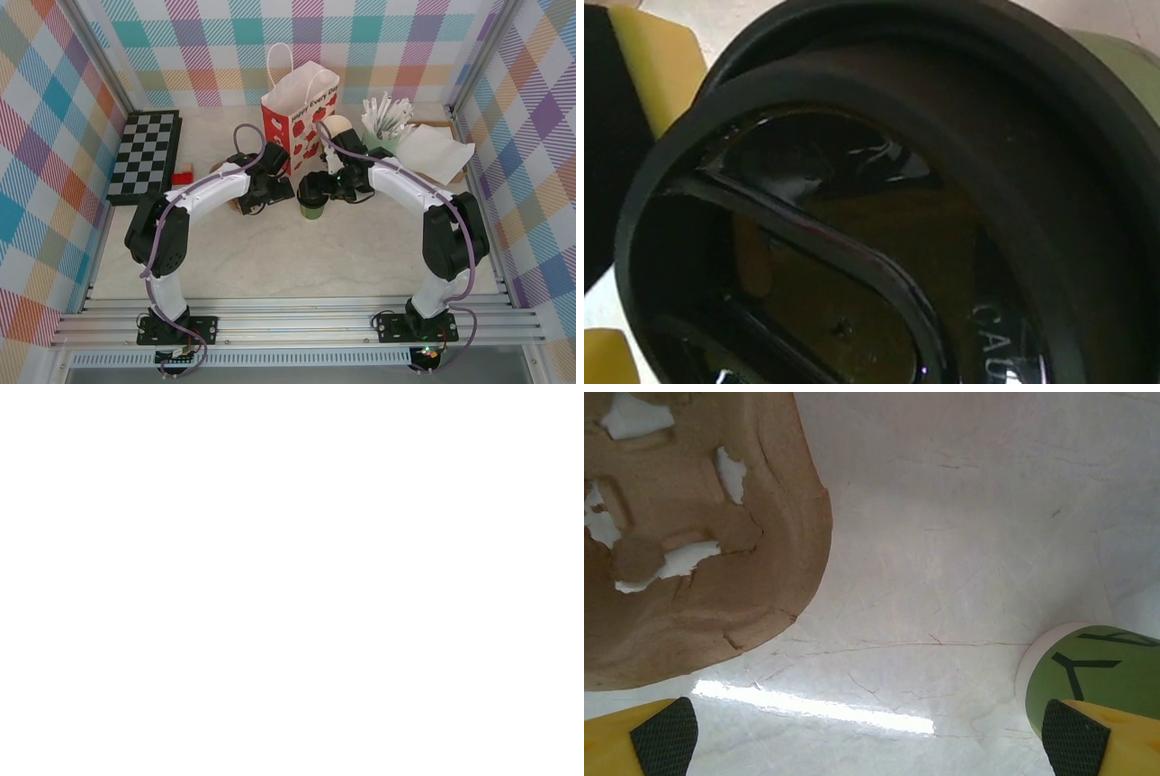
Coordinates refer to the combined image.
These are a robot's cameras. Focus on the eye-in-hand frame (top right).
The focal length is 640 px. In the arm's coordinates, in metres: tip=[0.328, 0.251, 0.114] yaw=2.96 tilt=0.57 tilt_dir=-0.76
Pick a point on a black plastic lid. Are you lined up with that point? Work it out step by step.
Black plastic lid: at (915, 263)
Going straight down, the gripper lands at: (949, 359)
Error right in the image ≈ -0.001 m
Error up in the image ≈ 0.018 m
Image right, in the arm's axes = (cos(yaw), sin(yaw)) = (cos(2.96), sin(2.96)) = (-0.984, 0.181)
Image up, in the arm's axes = (-sin(yaw), cos(yaw)) = (-0.181, -0.984)
Move = error right · image right + error up · image up = -0.001 · (-0.984, 0.181) + 0.018 · (-0.181, -0.984) = (-0.002, -0.018) m
Target = tip + move = (0.328, 0.251) + (-0.002, -0.018) = (0.326, 0.233) m
Distance to move = √((-0.002)² + (-0.018)²) = 0.018 m
Lined up (within 0.02 m)? 0.018 < 0.02, so yes
